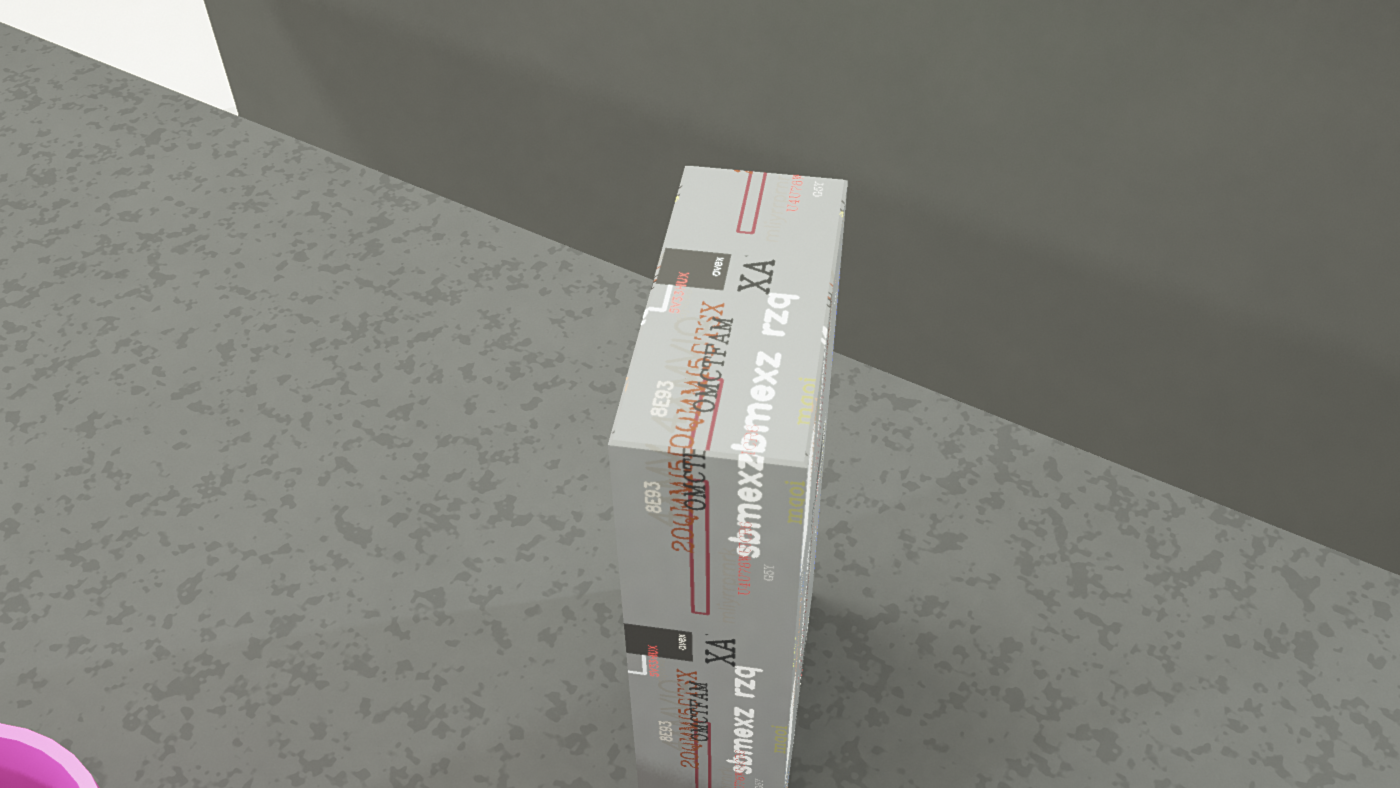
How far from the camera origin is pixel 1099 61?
668 millimetres

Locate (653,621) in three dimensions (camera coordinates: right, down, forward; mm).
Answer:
(-10, 51, 303)

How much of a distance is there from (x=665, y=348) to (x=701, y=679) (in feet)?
0.282

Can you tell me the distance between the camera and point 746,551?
279 mm

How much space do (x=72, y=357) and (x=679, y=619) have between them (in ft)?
1.070

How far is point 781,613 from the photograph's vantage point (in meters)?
0.293

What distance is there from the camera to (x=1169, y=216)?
0.703 meters

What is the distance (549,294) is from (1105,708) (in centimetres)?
26.2

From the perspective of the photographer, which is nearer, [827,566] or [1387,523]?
[827,566]

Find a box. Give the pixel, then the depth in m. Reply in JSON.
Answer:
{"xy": [726, 474], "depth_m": 0.262}

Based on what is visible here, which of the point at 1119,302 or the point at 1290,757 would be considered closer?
the point at 1290,757

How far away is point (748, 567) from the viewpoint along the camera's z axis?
283mm

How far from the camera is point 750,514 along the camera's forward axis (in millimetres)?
270

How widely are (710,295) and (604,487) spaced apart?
19.1 cm

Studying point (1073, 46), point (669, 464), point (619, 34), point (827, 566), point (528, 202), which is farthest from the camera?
point (528, 202)

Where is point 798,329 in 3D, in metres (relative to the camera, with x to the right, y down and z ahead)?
(0.021, -0.013, 0.282)

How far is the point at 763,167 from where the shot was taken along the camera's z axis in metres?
0.832

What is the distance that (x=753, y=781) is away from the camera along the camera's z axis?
13.74 inches
